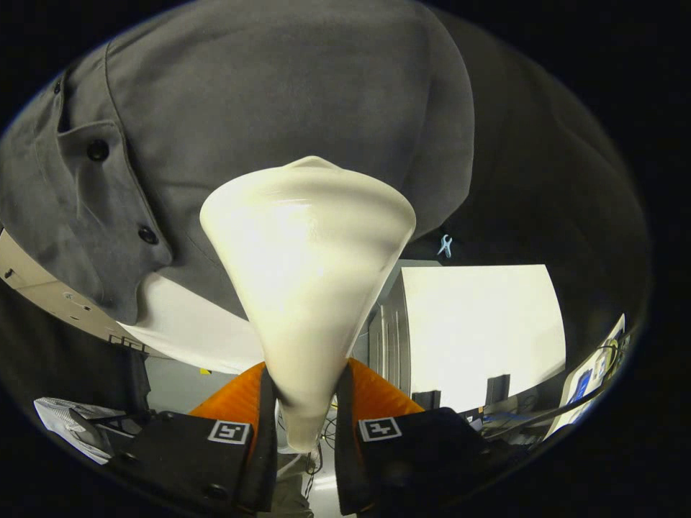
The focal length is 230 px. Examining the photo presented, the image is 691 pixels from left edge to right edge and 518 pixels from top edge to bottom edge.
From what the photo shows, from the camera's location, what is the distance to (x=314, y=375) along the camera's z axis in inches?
3.93

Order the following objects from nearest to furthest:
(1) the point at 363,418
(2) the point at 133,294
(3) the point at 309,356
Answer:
(1) the point at 363,418
(3) the point at 309,356
(2) the point at 133,294

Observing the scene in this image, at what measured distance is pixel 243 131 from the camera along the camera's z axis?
0.344 feet

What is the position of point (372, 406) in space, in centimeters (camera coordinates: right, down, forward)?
(1.5, 7.1, 7.9)

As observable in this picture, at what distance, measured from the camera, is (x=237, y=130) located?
103 millimetres

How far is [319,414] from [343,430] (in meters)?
0.050

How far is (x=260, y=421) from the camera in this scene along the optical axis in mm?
65

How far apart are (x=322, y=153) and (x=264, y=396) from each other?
155 millimetres

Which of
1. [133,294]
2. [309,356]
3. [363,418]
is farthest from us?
[133,294]

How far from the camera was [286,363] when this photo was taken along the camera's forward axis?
3.95 inches

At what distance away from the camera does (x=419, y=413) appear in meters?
0.064

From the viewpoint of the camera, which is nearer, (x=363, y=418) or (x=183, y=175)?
(x=363, y=418)

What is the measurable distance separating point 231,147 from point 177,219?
2.92 inches

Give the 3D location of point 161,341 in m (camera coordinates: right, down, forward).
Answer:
(-0.243, 0.131, 0.220)

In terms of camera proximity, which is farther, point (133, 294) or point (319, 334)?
point (133, 294)

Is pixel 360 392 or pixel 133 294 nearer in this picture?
pixel 360 392

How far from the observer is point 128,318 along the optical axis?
0.179 metres

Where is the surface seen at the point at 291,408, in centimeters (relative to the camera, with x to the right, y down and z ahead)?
(-2.5, 9.2, 9.7)

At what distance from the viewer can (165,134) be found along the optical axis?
0.295 feet

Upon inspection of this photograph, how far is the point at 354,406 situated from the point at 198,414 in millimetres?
66

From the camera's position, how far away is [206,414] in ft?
0.194

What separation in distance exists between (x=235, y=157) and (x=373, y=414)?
16.8 centimetres
